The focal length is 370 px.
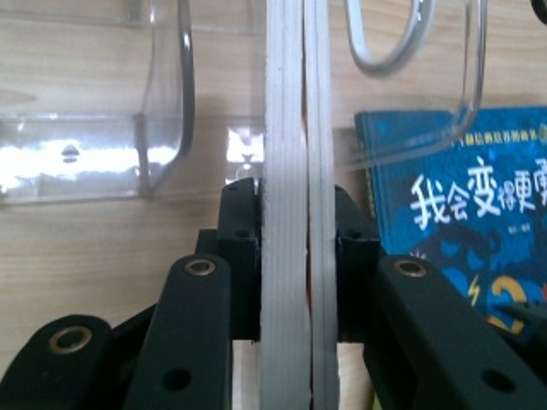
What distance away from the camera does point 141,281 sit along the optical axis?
20.6 cm

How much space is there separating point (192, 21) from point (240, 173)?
99mm

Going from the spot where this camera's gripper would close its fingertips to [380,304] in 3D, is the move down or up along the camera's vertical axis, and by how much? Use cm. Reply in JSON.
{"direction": "down", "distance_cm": 1.8}

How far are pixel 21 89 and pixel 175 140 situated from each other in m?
0.09

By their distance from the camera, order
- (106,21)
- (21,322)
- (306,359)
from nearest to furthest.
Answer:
(306,359)
(21,322)
(106,21)

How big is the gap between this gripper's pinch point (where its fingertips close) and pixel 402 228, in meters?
0.15

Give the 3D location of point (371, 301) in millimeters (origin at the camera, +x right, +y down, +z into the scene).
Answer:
(21, 21, 81)

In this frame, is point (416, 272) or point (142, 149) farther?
point (142, 149)

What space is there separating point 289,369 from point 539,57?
39.8 cm

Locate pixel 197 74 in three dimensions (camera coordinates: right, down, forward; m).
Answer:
(-0.047, -0.081, 0.226)

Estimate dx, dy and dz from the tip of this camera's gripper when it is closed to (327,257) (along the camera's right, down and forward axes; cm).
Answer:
(1.1, 0.9, -3.0)

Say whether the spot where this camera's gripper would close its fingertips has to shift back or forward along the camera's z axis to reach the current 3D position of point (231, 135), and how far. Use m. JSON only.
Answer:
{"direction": "forward", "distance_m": 0.120}

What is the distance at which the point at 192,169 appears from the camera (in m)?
0.22

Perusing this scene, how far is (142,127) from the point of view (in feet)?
0.69

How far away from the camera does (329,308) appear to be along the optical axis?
80 millimetres

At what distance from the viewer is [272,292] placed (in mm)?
78

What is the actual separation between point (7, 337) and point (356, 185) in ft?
0.75

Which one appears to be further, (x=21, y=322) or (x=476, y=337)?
(x=21, y=322)

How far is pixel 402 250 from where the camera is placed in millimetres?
243

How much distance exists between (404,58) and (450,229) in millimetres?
165

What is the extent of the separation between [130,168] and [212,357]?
0.582ft

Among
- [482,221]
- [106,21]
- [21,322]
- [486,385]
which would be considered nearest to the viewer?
[486,385]

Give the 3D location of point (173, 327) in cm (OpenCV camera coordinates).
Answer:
(-1.6, 1.9, 5.7)

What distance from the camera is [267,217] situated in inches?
3.19

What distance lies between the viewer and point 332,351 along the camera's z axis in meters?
0.08

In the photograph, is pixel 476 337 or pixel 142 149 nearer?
pixel 476 337

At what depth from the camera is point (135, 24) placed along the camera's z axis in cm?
21.3
